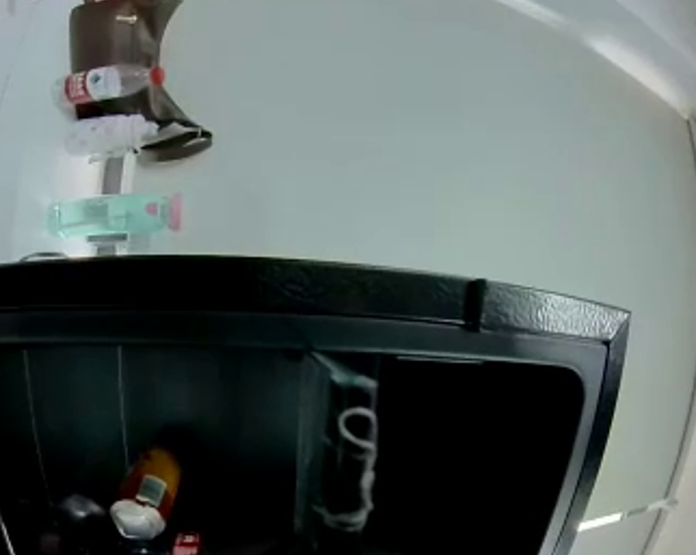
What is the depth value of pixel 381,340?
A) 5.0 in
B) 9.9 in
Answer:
A) 5.0 in
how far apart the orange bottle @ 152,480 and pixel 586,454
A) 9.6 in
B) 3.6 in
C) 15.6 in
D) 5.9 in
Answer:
C) 15.6 in
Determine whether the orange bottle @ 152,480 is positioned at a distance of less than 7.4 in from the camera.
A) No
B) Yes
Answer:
A) No
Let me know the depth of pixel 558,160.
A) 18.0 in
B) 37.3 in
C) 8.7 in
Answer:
B) 37.3 in
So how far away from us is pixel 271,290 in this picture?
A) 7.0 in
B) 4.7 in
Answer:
B) 4.7 in
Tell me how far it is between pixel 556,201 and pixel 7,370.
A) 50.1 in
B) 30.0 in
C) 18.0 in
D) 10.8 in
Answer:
A) 50.1 in
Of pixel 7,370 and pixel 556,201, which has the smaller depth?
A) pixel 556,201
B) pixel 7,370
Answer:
B) pixel 7,370
